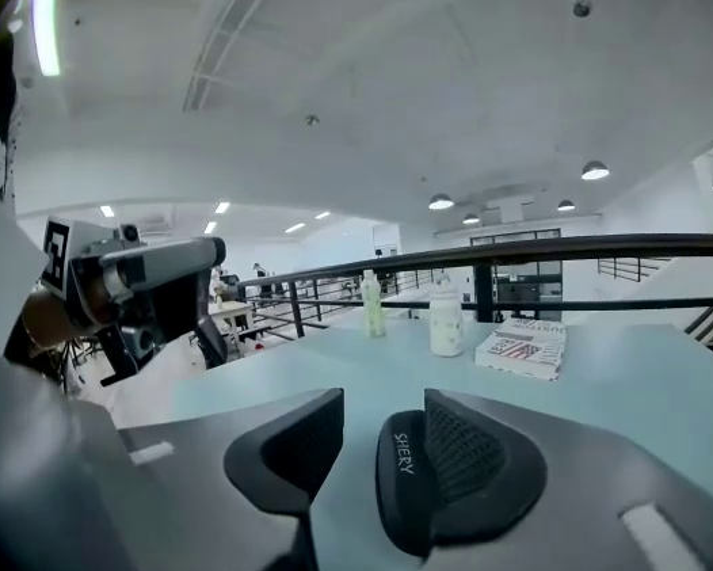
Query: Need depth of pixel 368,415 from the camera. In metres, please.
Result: 0.304 m from the camera.
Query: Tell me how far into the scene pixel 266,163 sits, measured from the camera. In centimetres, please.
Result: That's 298.6 cm.
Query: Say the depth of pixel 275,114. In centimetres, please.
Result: Roughly 263.0 cm.
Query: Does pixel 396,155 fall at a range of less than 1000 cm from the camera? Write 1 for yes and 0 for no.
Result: 1
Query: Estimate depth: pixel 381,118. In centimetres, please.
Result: 295.2 cm from the camera.
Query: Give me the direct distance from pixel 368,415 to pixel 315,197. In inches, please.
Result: Roughly 159.5 in in a straight line.
